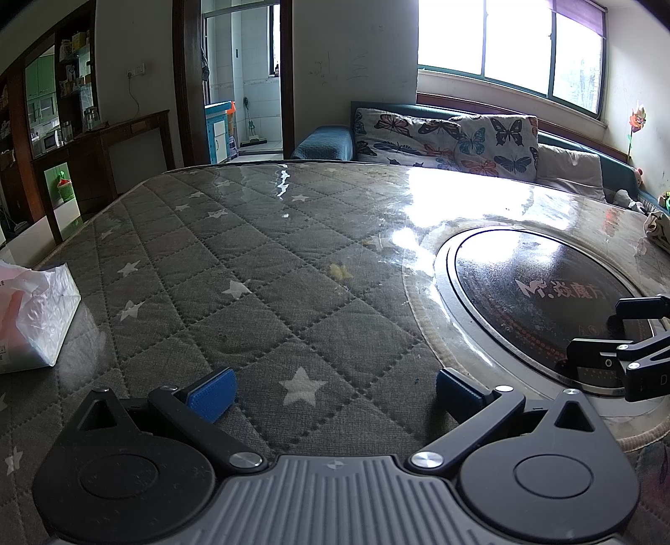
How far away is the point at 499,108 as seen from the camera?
5.915 feet

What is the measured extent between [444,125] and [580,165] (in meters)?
1.02

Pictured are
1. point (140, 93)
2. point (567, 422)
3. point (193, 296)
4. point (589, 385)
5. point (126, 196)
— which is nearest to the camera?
point (567, 422)

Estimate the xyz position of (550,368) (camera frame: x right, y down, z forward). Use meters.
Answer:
(0.142, 0.049, 0.169)

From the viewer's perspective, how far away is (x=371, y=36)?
56.91 inches

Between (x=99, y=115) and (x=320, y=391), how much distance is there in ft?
9.73

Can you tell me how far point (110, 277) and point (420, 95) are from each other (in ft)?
7.35

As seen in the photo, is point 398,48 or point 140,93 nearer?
point 398,48

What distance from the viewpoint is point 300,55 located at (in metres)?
1.55

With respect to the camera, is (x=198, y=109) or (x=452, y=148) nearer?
(x=452, y=148)

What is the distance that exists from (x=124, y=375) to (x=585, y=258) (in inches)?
18.35

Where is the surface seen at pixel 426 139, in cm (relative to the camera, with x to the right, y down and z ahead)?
(50.7, -88.3, 157.0)

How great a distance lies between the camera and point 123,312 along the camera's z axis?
20.8 centimetres

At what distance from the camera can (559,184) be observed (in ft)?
4.93

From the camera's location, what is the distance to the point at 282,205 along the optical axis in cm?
36.2

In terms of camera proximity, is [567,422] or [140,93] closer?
[567,422]

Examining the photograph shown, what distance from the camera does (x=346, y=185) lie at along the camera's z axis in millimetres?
419

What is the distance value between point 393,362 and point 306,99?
2.05 metres

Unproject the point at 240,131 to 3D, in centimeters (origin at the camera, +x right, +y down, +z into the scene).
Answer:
(-130.7, -220.2, 365.0)

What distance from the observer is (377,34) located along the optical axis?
1.43m

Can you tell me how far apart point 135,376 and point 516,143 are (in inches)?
81.26

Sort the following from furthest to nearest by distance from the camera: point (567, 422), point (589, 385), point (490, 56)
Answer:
point (490, 56) → point (589, 385) → point (567, 422)

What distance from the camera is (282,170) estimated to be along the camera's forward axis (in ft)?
1.58
